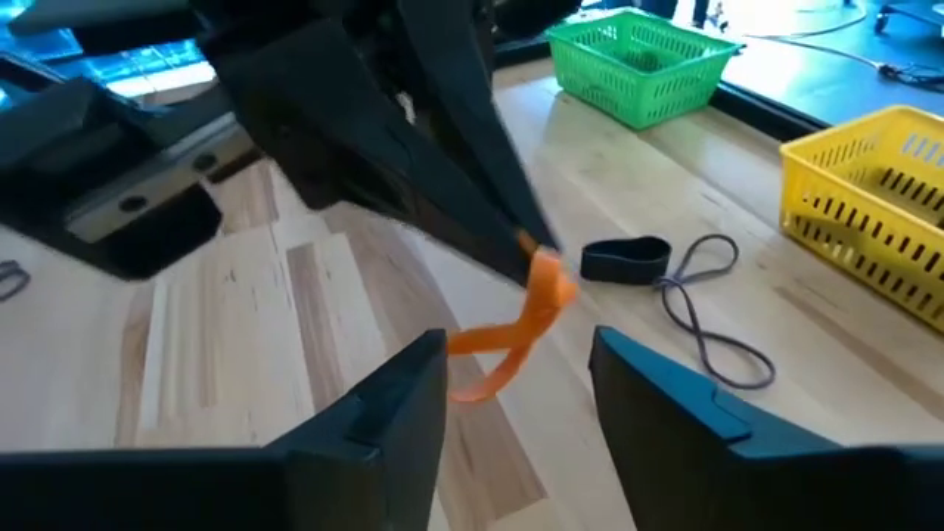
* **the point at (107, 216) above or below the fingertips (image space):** above
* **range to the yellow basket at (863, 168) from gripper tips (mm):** 346
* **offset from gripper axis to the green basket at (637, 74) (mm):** right: 118; up: 65
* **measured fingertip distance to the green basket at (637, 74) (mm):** 357
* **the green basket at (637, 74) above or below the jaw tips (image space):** above
